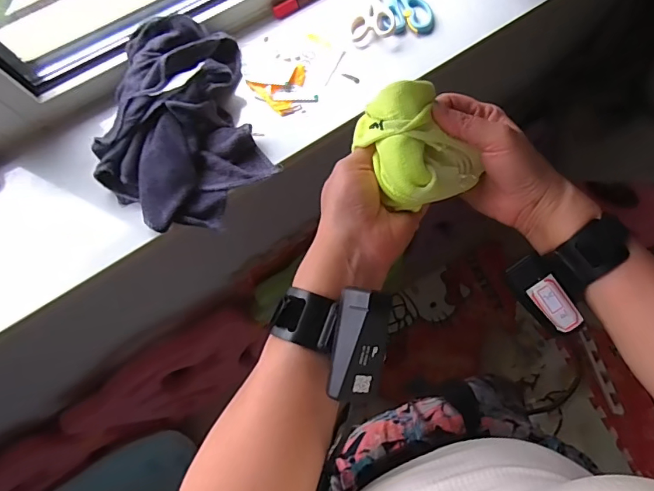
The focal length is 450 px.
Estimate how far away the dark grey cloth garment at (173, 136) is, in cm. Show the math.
Edge pixels: (164, 16), (164, 232)
Actual size ≈ 22.4 cm
Size in the image = 232 − 16 = 216 px
Depth = focal length × actual size ÷ size in the image = 450 × 22.4 ÷ 216 = 46.7 cm
